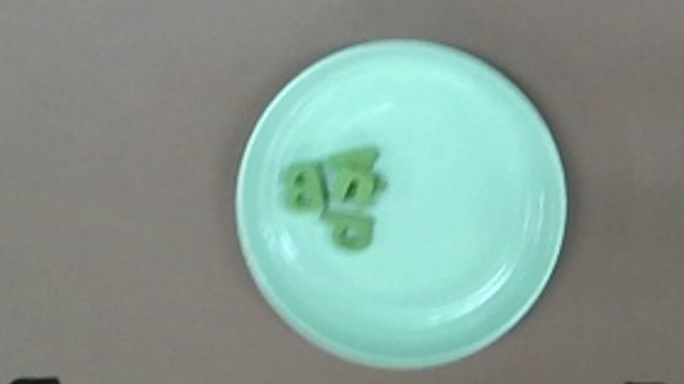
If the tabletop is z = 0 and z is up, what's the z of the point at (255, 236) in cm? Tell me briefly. The point at (255, 236) is 1.9 cm above the tabletop.
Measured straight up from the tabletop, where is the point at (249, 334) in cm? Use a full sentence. Relative to the tabletop, the height of the point at (249, 334) is 0.0 cm.
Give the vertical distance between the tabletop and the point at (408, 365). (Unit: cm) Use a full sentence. Relative to the tabletop, the height of the point at (408, 365) is 2.5 cm.
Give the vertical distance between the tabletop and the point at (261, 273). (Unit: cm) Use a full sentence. Measured up from the tabletop, the point at (261, 273) is at 2.3 cm.
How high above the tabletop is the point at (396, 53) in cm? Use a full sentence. Measured up from the tabletop, the point at (396, 53) is at 2.0 cm.
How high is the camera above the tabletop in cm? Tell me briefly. The lens's height over the tabletop is 58.7 cm.
